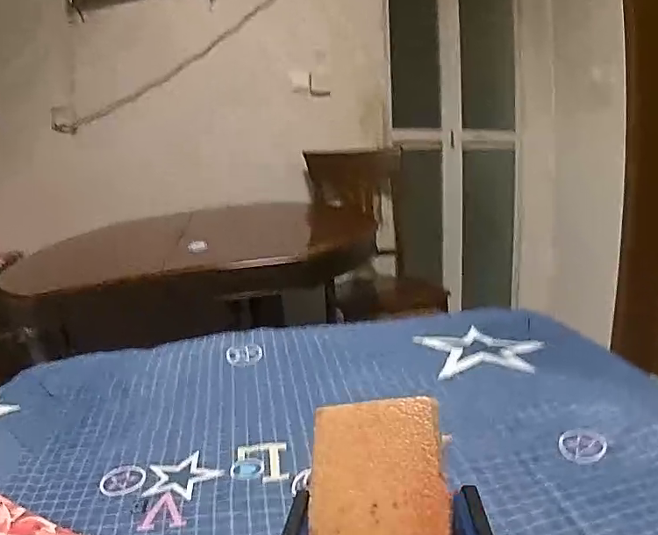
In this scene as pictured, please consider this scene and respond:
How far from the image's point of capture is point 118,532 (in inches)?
12.73

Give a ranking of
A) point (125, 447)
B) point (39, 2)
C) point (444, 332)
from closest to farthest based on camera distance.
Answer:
point (125, 447) → point (444, 332) → point (39, 2)

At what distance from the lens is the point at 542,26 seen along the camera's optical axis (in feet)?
7.840

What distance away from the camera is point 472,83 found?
2455mm

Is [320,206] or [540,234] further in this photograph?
[540,234]

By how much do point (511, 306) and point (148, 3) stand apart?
230.8 cm

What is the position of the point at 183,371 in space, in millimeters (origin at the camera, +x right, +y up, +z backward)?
(-166, -112, -589)

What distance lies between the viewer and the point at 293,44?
2.202 m

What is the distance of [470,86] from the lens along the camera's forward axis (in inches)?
96.88

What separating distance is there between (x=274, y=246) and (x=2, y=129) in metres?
1.570

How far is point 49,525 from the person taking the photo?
28.2 centimetres

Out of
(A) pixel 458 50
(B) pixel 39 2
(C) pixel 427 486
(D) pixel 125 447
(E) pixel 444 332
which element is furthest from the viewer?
(A) pixel 458 50

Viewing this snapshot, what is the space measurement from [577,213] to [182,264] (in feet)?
6.366

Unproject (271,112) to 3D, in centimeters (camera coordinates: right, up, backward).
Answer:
(-25.1, 66.5, -224.4)

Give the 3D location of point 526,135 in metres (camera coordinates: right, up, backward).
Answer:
(0.947, 0.684, -2.504)

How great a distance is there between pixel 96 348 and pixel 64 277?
20.4 centimetres

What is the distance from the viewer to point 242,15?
6.968 ft

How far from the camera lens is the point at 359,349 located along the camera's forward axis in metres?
0.614

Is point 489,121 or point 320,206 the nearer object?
point 320,206

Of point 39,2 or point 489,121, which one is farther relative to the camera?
point 489,121

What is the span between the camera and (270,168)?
89.91 inches

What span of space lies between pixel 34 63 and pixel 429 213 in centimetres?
194.4

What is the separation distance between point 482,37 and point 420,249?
1110 millimetres
